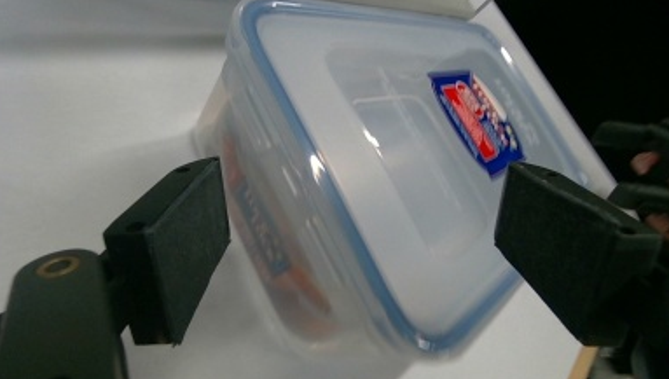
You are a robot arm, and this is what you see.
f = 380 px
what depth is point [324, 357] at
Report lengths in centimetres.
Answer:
I'd estimate 15.1cm.
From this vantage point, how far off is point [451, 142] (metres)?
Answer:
About 0.151m.
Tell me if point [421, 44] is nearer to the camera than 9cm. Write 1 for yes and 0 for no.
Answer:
0
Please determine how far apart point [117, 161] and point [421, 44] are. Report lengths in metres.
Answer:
I get 0.137m.
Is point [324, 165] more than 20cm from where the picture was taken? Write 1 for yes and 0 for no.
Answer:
0
